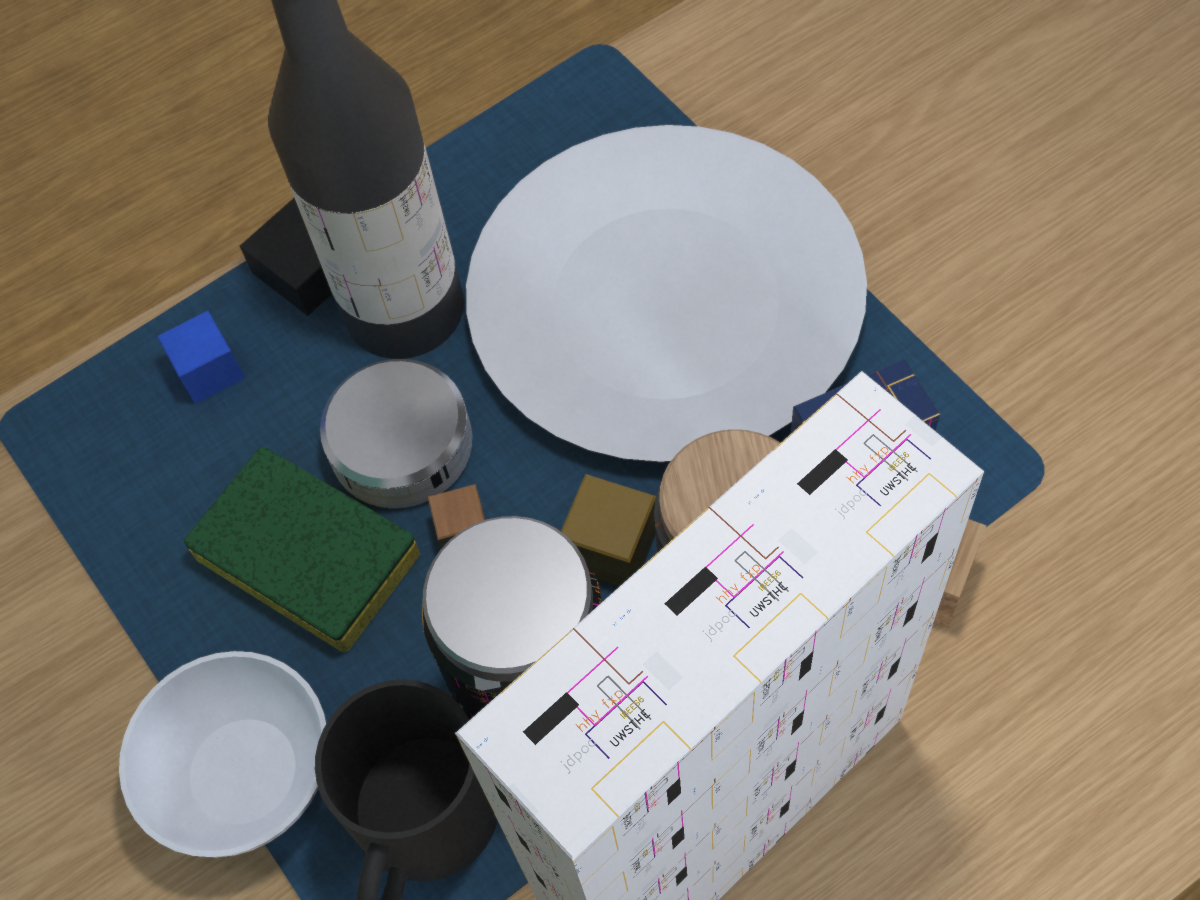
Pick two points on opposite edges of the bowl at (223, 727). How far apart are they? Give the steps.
True size ≈ 10.6 cm
Endpoints: (208, 856), (233, 651)
Apparent size = sqrt((233 - 208)^2 + (856 - 651)^2) = 207 px
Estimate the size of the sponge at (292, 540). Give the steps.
True size ≈ 11.5 cm
Endpoints: (221, 495), (386, 599)
Apparent size = sqrt((386 - 221)^2 + (599 - 495)^2) = 195 px
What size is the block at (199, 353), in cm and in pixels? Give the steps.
True size ≈ 4.5 cm
Endpoints: (183, 323), (219, 390)
Apparent size = sqrt((219 - 183)^2 + (390 - 323)^2) = 76 px
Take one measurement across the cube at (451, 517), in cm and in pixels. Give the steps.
True size ≈ 2.8 cm
Endpoints: (434, 522), (482, 509)
Apparent size = sqrt((482 - 434)^2 + (522 - 509)^2) = 50 px
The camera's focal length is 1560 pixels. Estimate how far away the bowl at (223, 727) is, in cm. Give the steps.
Depth = focal length * true size / apparent size = 1560 * 10.6 / 207 = 79.9 cm
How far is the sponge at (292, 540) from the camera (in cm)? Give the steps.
Depth = focal length * true size / apparent size = 1560 * 11.5 / 195 = 92.0 cm
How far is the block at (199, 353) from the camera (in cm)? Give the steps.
Depth = focal length * true size / apparent size = 1560 * 4.5 / 76 = 92.4 cm
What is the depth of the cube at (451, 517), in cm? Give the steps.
Depth = focal length * true size / apparent size = 1560 * 2.8 / 50 = 87.4 cm
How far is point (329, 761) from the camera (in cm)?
76.4
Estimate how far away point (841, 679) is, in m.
0.640
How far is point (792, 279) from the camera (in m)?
0.957
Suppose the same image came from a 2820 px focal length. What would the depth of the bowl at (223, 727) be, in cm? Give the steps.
Depth = focal length * true size / apparent size = 2820 * 10.6 / 207 = 144.4 cm
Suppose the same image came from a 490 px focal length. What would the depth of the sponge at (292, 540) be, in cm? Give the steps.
Depth = focal length * true size / apparent size = 490 * 11.5 / 195 = 28.9 cm
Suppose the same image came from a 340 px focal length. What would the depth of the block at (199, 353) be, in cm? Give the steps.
Depth = focal length * true size / apparent size = 340 * 4.5 / 76 = 20.1 cm
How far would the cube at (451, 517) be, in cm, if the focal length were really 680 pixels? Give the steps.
Depth = focal length * true size / apparent size = 680 * 2.8 / 50 = 38.1 cm
